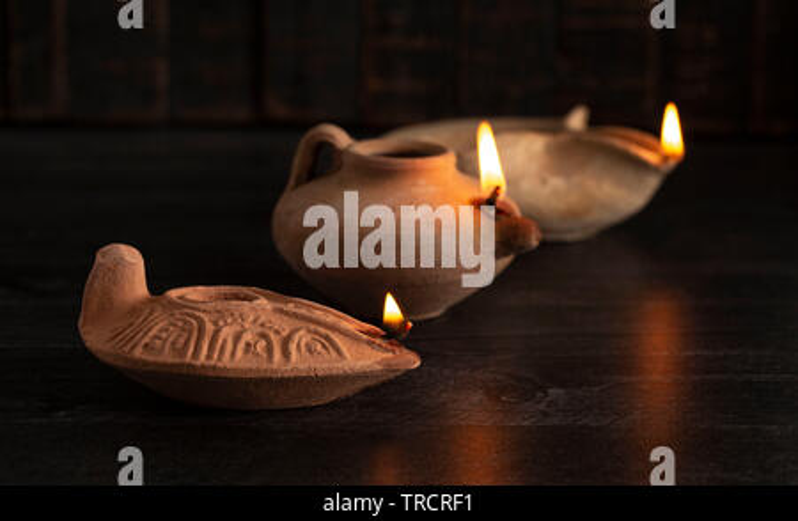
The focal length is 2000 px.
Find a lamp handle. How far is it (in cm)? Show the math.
Location: (312, 151)
Edges: (286, 190), (339, 128)
Size in the image = √((339 − 286)² + (190 − 128)²) = 82 px
Physical size ≈ 3.0 cm
Distance = focal length × physical size / size in the image = 2000 × 3.0 / 82 = 73.2 cm
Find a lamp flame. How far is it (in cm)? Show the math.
Location: (488, 162)
Edges: (483, 121), (500, 195)
Size in the image = √((500 − 483)² + (195 − 121)²) = 76 px
Physical size ≈ 2.6 cm
Distance = focal length × physical size / size in the image = 2000 × 2.6 / 76 = 68.4 cm
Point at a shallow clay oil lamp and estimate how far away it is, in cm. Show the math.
Location: (231, 341)
Edges: (82, 312), (415, 365)
Size in the image = √((415 − 82)² + (365 − 312)²) = 337 px
Physical size ≈ 10.0 cm
Distance = focal length × physical size / size in the image = 2000 × 10.0 / 337 = 59.3 cm
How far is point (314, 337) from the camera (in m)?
0.590
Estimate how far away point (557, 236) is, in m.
0.835
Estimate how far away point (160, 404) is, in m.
0.612
